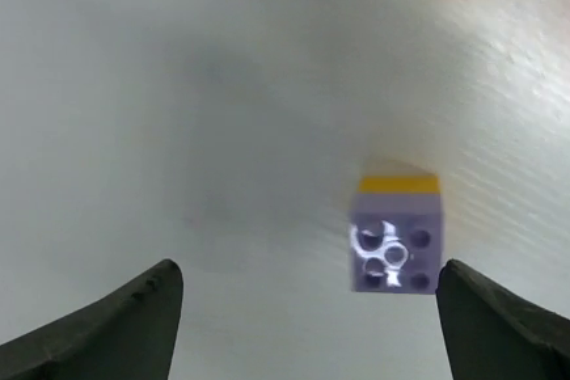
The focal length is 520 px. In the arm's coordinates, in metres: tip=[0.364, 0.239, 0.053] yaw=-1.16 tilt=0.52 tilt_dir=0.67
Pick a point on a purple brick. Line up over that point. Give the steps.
Purple brick: pixel (395, 227)
Going straight down, the gripper lands at: (335, 192)
Offset right in the picture: about 0.025 m
Offset up in the picture: about 0.001 m
Picture right, in the arm's axes = (cos(yaw), sin(yaw)) = (cos(-1.16), sin(-1.16)) = (0.399, -0.917)
Picture up, in the arm's axes = (-sin(yaw), cos(yaw)) = (0.917, 0.399)
Move = offset right * picture right + offset up * picture up = 0.025 * (0.399, -0.917) + 0.001 * (0.917, 0.399) = (0.011, -0.023) m
New position = tip + move = (0.364, 0.239) + (0.011, -0.023) = (0.375, 0.216) m
Length of the move = sqrt(0.011^2 + (-0.023)^2) = 0.025 m
Lined up before moving (within 0.02 m)? 0.025 >= 0.02, so no
